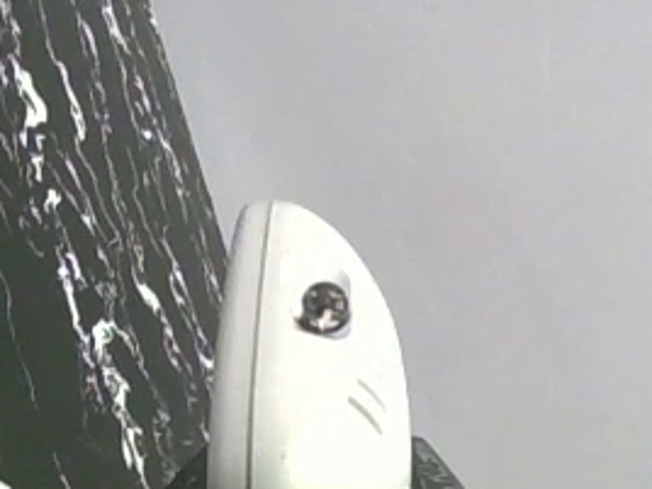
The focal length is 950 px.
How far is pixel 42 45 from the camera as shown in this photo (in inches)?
23.07

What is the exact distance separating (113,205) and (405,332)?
1.001 feet

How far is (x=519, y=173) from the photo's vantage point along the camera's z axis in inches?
31.35

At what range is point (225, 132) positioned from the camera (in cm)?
85.5

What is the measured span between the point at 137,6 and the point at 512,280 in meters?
0.377

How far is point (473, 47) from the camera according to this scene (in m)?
0.817

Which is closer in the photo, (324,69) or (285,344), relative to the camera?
(285,344)

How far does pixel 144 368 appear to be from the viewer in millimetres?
557

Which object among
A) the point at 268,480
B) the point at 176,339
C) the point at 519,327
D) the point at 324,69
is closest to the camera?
the point at 268,480

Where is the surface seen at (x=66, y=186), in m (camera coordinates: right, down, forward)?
(-0.147, -0.032, 0.544)

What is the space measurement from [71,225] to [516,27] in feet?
1.452

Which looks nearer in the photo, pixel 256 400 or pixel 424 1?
pixel 256 400

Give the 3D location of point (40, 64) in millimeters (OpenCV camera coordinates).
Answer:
(-169, -105, 572)

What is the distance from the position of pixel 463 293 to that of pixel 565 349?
96mm

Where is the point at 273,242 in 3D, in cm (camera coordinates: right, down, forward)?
(-0.6, 0.0, 10.3)

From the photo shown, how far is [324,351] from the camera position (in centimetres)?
9.4

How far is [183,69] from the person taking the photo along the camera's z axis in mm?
840

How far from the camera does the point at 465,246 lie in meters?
0.801

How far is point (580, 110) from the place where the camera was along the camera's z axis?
0.789m

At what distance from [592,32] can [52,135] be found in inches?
18.12

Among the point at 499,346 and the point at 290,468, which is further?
the point at 499,346

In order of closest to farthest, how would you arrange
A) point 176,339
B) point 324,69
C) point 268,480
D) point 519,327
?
point 268,480 < point 176,339 < point 519,327 < point 324,69

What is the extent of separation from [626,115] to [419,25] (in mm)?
190
